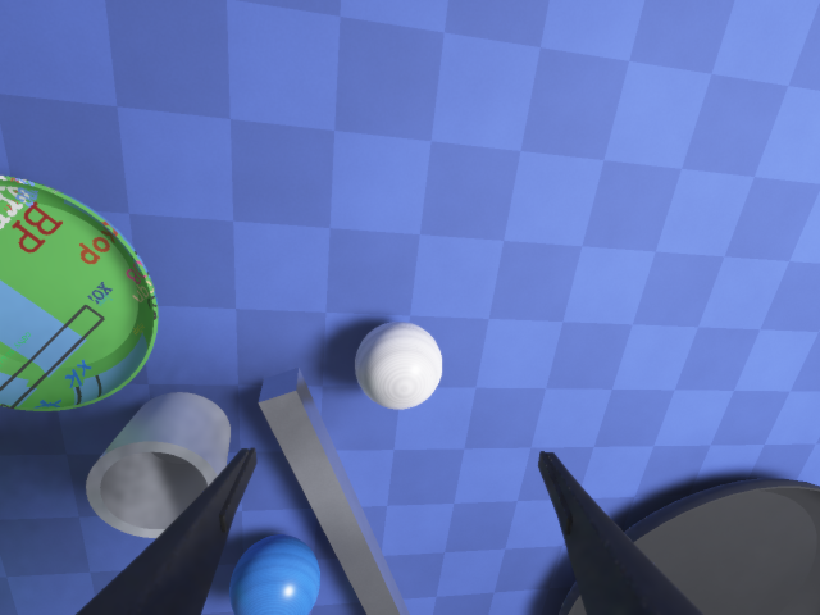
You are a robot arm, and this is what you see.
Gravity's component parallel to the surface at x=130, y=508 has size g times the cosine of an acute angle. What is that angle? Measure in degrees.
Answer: 4
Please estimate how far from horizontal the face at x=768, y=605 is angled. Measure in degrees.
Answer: 0
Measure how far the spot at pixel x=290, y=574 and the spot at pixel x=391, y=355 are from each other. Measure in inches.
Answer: 5
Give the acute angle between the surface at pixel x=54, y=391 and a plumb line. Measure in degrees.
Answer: 36
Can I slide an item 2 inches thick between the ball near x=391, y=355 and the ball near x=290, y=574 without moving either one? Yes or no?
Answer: yes
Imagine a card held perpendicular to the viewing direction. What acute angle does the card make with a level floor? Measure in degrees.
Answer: 25
